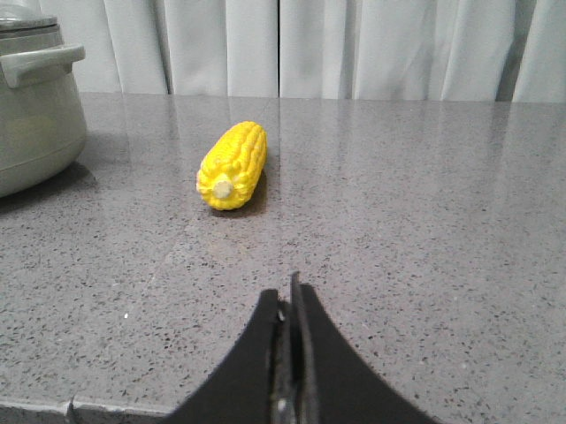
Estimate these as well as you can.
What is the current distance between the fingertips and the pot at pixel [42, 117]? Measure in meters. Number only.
0.34
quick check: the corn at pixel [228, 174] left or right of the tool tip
left
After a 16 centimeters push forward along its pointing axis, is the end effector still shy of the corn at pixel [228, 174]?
yes
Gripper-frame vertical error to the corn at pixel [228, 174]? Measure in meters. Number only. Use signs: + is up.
-0.03
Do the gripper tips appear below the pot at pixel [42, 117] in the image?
yes
